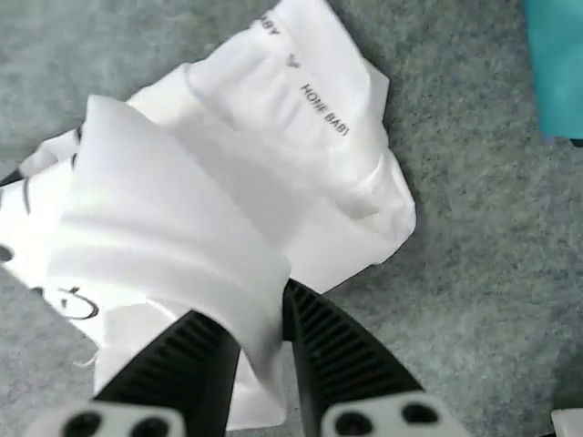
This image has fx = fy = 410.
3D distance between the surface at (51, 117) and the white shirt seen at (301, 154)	11.2 cm
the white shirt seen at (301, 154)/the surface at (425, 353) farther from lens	the surface at (425, 353)
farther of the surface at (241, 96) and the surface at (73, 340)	the surface at (73, 340)
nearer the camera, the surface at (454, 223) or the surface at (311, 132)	the surface at (311, 132)
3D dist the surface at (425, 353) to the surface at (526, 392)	6.4 cm
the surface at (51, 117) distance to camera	18.5 cm
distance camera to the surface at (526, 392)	23.3 cm
